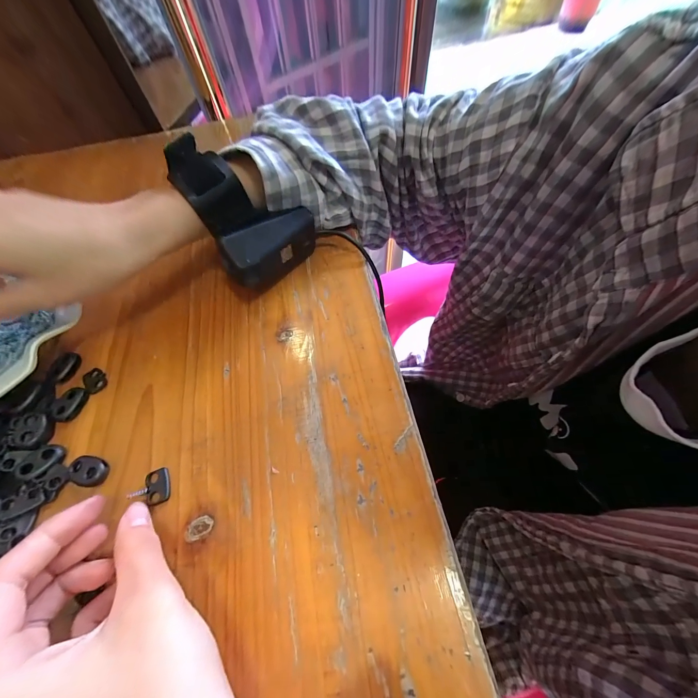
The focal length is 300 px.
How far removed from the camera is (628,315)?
0.550 feet

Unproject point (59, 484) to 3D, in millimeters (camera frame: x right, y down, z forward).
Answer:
(-162, 76, 166)

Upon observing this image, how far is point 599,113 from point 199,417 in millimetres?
285

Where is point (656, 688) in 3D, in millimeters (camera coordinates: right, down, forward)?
(162, 179, 156)

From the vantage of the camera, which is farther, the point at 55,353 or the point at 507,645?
the point at 507,645

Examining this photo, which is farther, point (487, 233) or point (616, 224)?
point (487, 233)

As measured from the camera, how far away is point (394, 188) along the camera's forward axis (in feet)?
0.83

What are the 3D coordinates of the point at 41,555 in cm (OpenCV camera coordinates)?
(-12.2, 8.2, 11.8)

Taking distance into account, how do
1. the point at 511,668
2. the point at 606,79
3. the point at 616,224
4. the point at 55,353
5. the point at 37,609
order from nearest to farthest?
1. the point at 37,609
2. the point at 606,79
3. the point at 616,224
4. the point at 55,353
5. the point at 511,668

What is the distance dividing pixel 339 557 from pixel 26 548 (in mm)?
126

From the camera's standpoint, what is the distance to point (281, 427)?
6.87 inches

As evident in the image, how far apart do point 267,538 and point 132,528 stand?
0.201ft

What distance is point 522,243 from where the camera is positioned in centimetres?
22.8

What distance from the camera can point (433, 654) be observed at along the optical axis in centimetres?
12.3

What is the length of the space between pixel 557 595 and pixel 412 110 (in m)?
0.42

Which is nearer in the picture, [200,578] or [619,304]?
[200,578]

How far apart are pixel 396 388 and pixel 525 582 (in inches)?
11.04

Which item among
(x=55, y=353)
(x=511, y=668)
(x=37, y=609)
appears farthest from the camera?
(x=511, y=668)

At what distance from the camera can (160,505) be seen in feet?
0.52

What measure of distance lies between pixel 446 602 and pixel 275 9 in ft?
2.08

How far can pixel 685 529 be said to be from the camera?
0.15 meters

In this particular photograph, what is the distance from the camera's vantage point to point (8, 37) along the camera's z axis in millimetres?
325

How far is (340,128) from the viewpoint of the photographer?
0.22 m
